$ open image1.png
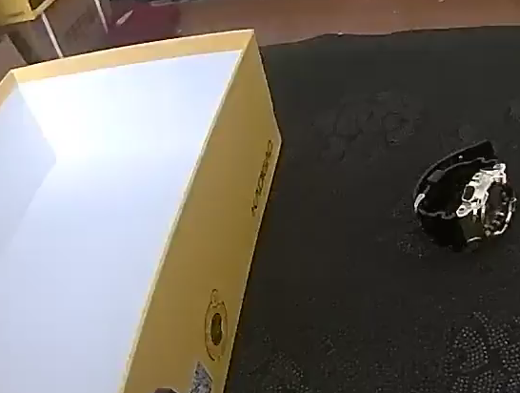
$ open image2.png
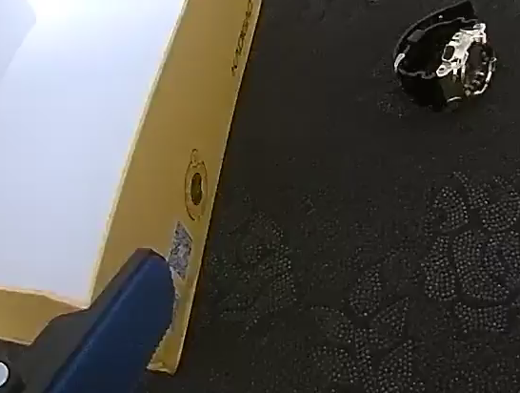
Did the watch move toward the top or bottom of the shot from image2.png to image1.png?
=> bottom
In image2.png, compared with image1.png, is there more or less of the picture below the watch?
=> more
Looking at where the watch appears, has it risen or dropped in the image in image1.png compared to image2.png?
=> dropped
